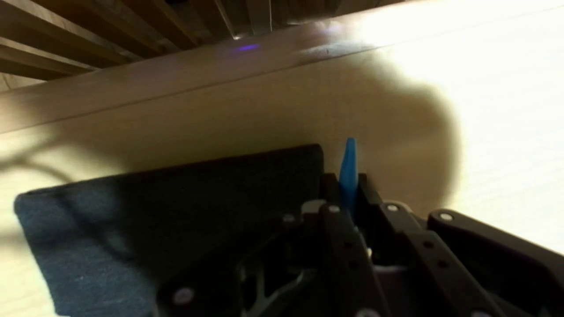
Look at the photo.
Compute the depth of the beanie at pixel (185,198) in camera coordinates. Give it in cm.
Approx. 20.8 centimeters.
how far away is the beanie at pixel (185,198) from point (196,97)
Give it in cm.
Approx. 6.6 centimeters.
Estimate the real-world distance between point (481,53) and point (428,134). Give it in cm.
Approx. 6.3 centimeters.
the camera and point (6,234) more than 54 centimeters apart?
No.
What's the camera depth reading for point (481,53)? Give it in cm.
Approx. 21.9 centimeters.
From the camera, how far is point (196,97)? Give it in cm.
Approx. 21.3 centimeters.
